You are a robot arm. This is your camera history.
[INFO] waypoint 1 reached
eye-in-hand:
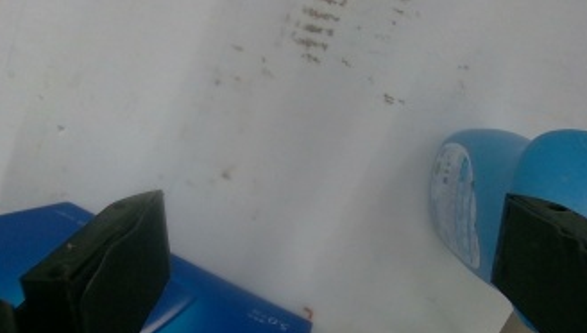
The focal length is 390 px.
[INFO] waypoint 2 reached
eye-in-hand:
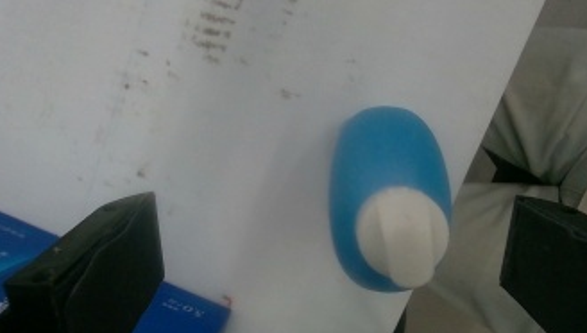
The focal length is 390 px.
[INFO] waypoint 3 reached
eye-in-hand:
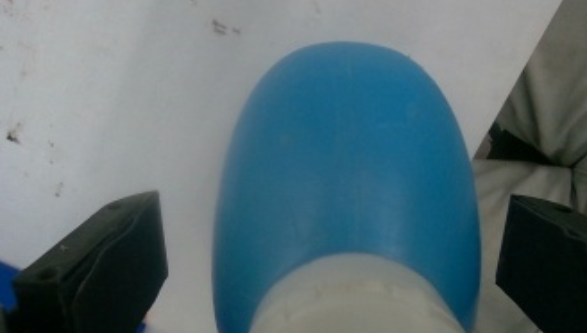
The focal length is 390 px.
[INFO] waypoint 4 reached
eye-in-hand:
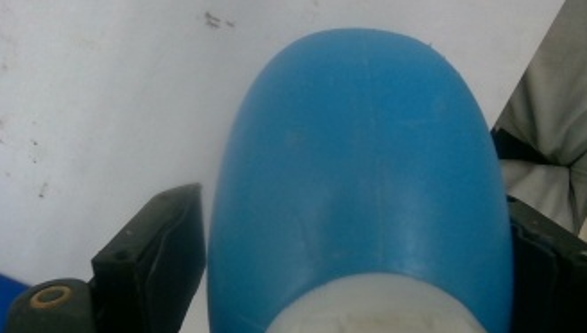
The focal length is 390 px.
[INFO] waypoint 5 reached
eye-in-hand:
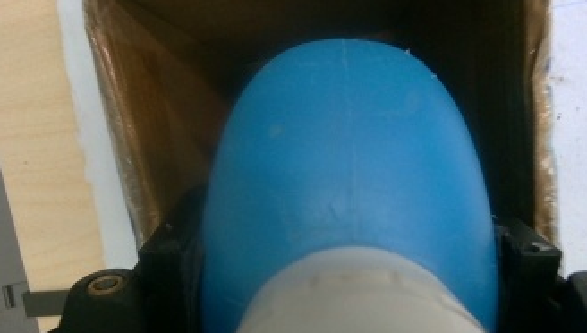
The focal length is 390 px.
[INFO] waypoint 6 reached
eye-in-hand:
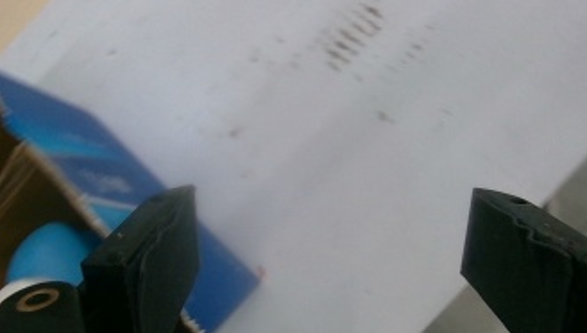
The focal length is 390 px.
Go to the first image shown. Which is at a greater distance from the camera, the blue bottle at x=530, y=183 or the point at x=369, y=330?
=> point at x=369, y=330
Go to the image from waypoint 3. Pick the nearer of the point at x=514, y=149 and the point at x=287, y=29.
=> point at x=287, y=29
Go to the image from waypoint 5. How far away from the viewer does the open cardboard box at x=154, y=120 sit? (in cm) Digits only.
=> 11.0
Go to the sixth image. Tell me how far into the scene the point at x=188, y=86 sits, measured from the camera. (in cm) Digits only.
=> 39.3
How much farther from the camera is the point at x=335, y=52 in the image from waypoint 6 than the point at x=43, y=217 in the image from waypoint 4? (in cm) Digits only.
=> 15.0
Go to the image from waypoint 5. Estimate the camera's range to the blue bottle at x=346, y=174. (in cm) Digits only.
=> 7.4
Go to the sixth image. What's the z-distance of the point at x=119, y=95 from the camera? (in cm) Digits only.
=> 39.8
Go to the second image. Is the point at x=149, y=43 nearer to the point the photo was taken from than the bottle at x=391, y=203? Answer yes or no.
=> No.
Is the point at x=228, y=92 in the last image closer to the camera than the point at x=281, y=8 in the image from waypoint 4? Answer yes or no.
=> No.
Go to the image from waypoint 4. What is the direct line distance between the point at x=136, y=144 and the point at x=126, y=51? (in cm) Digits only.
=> 5.1
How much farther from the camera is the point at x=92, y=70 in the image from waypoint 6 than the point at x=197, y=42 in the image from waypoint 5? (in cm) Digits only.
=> 24.9
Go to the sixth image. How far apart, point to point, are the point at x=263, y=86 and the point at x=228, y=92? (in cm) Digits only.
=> 3.6
